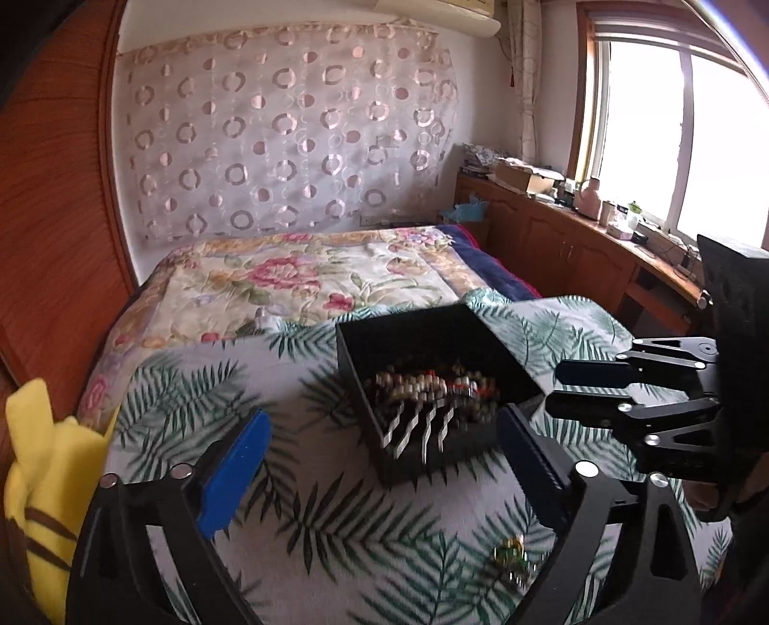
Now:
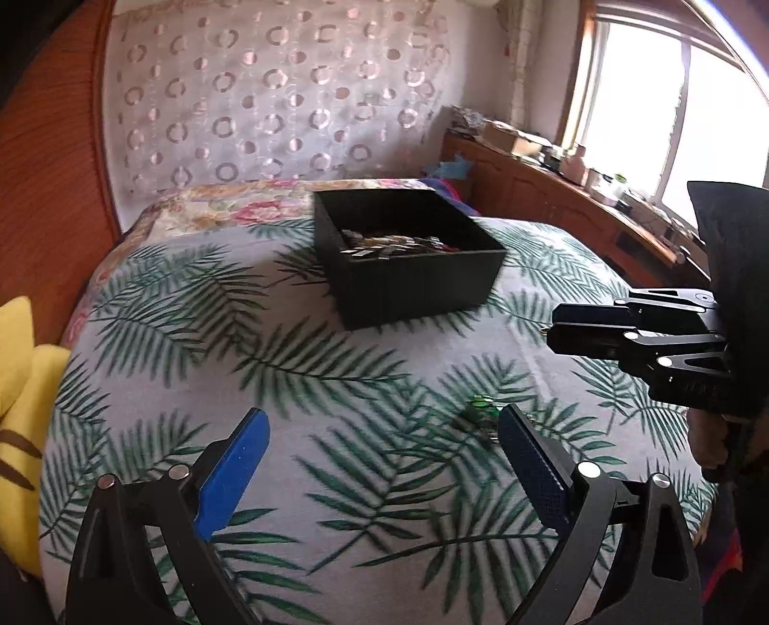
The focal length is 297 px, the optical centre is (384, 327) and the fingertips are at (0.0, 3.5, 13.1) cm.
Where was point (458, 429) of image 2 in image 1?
[486, 576]
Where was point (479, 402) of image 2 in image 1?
[507, 550]
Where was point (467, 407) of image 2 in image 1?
[495, 555]
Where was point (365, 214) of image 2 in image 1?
[392, 341]
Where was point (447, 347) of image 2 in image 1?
[480, 496]
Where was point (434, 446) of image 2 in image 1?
[465, 593]
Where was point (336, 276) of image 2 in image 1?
[366, 424]
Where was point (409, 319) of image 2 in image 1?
[444, 467]
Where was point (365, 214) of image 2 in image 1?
[391, 341]
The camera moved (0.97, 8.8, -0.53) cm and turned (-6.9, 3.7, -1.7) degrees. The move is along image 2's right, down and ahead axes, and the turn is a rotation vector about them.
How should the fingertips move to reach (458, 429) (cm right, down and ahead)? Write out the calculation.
Match in image 1: (486, 576)
Lens distortion: too large to triangulate
Depth ≈ 16.0 cm
Right of the camera ≈ 4.3 cm
Down from the camera ≈ 5.9 cm
From the fingertips = (right, down, depth) - fingertips = (4.3, 5.9, 16.0) - (0.0, 3.5, 13.1) = (4.3, 2.4, 2.9) cm
Would closing now pinch that exact spot? no
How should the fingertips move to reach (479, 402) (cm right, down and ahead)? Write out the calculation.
Match in image 1: (507, 550)
Lens distortion: too large to triangulate
Depth ≈ 17.3 cm
Right of the camera ≈ 5.9 cm
Down from the camera ≈ 4.7 cm
From the fingertips = (right, down, depth) - fingertips = (5.9, 4.7, 17.3) - (0.0, 3.5, 13.1) = (5.9, 1.2, 4.2) cm
Would closing now pinch that exact spot? no
